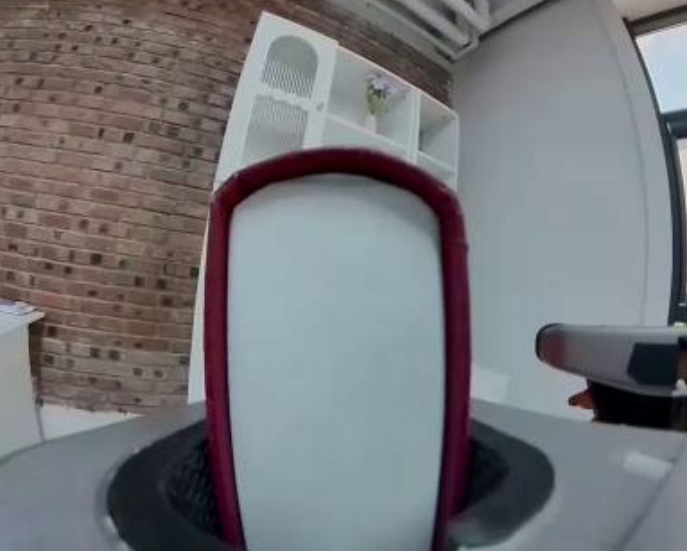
How far back from the lens is the point at x=390, y=246 (metres)?
0.063 m.
How far back from the lens is the point at x=205, y=52 (metres)?
0.868 m.
How far back from the lens is the point at x=302, y=52 (metres)?
0.771 m.
How far back from the lens is the point at x=365, y=92 (metres)?
1.036 m.
How far back from the lens is the point at x=535, y=243 (metres)?
1.156 m.
